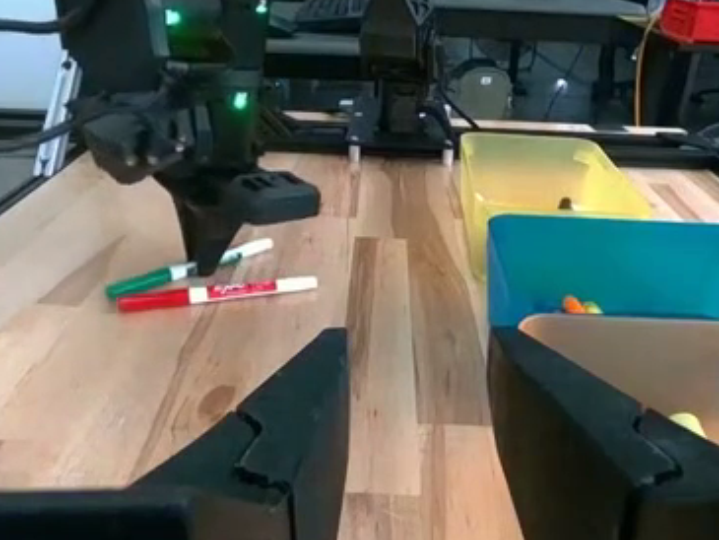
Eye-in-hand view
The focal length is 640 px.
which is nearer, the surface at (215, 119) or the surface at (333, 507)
The surface at (333, 507).
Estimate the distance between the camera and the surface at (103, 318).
16.8 inches.
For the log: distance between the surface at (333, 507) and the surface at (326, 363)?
0.8 inches.
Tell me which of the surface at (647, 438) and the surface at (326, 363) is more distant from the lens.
The surface at (326, 363).
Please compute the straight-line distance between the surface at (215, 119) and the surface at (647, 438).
14.6 inches.
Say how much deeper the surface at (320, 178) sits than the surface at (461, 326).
9.6 inches.
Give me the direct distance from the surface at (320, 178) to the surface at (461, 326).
11.8 inches.
